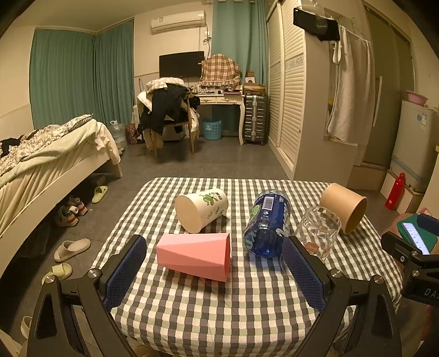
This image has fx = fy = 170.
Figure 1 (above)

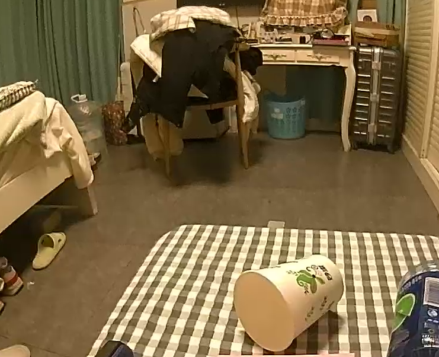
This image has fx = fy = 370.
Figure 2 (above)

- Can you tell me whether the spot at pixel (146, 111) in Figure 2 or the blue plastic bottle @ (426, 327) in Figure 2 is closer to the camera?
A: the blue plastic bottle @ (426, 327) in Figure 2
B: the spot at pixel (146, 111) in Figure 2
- A
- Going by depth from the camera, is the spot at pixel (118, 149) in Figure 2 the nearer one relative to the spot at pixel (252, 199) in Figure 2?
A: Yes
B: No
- B
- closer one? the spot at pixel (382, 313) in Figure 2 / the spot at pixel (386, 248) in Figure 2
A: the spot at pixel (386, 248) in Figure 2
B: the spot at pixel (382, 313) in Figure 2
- B
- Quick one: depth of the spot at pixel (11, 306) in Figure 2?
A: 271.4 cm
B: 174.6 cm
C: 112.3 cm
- C
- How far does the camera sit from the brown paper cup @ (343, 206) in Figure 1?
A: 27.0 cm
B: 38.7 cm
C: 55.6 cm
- A
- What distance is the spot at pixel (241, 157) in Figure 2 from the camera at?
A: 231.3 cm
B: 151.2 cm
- A
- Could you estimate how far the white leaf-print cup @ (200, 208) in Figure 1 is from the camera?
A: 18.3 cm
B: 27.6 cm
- B
